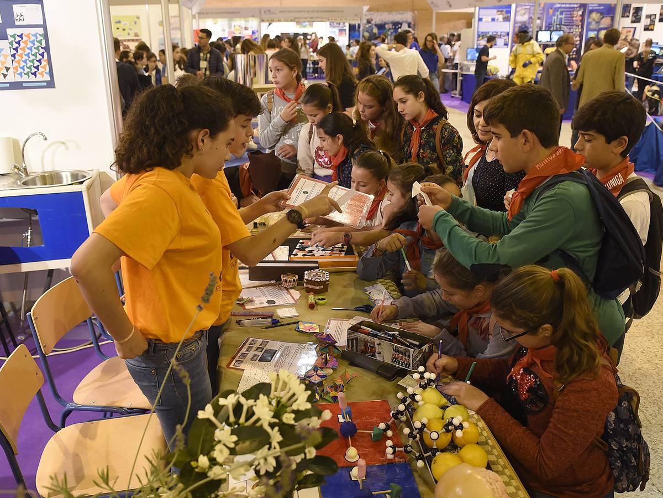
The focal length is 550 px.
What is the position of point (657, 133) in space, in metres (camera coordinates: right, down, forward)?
(4.29, -1.52, 7.19)

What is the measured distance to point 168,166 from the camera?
61.9 inches

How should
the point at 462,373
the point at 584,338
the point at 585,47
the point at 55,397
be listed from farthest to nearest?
the point at 585,47 → the point at 55,397 → the point at 462,373 → the point at 584,338

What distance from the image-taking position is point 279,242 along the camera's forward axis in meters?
2.00

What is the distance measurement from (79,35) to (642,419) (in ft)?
13.6

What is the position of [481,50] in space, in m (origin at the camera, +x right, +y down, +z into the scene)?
(3.55, -4.68, 12.98)

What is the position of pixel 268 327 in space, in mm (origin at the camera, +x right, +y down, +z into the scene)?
(-254, 319, 2236)

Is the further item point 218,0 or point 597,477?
point 218,0

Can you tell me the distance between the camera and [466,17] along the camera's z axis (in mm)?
19379

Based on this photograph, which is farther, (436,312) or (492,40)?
(492,40)

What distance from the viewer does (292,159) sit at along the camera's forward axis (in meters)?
4.23

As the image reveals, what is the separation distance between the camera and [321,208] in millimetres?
2206

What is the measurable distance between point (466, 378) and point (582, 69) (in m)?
7.05

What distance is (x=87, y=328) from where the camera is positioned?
13.3 ft

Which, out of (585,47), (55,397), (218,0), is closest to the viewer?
(55,397)

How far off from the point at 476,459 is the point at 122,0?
32.3 ft

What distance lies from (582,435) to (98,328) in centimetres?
341

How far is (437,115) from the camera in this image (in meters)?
3.42

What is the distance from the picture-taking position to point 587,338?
1536mm

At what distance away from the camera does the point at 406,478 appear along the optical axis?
4.69 ft

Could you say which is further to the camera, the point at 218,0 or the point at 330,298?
the point at 218,0

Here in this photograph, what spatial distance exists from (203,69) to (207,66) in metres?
0.09

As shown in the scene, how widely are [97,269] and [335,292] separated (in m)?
1.31
